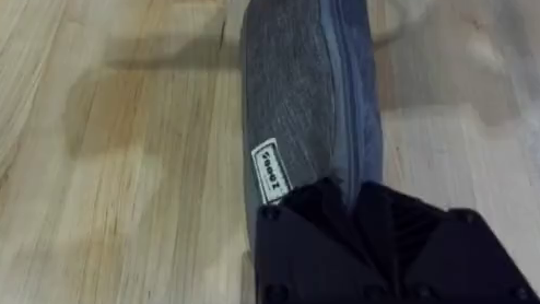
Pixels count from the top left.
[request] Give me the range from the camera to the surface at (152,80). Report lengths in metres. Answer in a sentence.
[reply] The depth is 0.30 meters.
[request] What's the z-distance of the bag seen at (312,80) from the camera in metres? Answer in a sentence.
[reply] The depth is 0.20 meters.
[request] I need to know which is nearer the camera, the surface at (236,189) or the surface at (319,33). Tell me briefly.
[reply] The surface at (319,33), it seems.
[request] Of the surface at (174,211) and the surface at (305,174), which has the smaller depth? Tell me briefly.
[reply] Should be the surface at (305,174).
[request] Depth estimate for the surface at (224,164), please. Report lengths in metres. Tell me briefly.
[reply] Roughly 0.28 meters from the viewpoint.
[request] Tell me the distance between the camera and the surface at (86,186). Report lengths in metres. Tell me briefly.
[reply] Roughly 0.26 meters.
